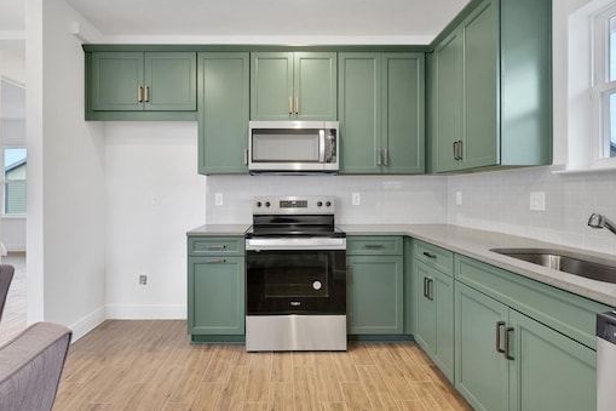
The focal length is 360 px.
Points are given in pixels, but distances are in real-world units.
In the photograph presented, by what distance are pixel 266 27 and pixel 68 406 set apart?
311 centimetres

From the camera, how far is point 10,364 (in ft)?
1.53

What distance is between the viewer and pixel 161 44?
2.98 meters

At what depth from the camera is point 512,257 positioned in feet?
6.12

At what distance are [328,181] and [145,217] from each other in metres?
1.81

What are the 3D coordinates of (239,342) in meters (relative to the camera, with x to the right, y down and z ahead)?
(-0.57, 1.10, 2.89)

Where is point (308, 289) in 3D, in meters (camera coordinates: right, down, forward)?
(-0.01, 0.64, 2.79)

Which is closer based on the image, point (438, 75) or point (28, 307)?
point (28, 307)

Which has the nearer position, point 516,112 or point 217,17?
point 516,112

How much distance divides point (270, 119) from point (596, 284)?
2.44m

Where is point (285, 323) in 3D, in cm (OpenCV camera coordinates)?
(-19, 90, 277)

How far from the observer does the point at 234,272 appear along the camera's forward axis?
9.23ft

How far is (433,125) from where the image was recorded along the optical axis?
9.82 feet

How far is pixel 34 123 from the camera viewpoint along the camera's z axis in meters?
2.38

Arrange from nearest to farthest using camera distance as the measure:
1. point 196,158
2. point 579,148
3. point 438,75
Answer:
1. point 579,148
2. point 438,75
3. point 196,158

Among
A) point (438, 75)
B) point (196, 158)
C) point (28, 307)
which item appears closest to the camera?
point (28, 307)

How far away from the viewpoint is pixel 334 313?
110 inches

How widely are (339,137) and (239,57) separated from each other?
112 cm

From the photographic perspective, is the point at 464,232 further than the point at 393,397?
Yes

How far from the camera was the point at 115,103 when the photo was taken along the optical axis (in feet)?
9.87

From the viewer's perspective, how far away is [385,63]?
3.09 meters

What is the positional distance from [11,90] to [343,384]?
5.77 meters

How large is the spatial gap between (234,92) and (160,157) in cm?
100
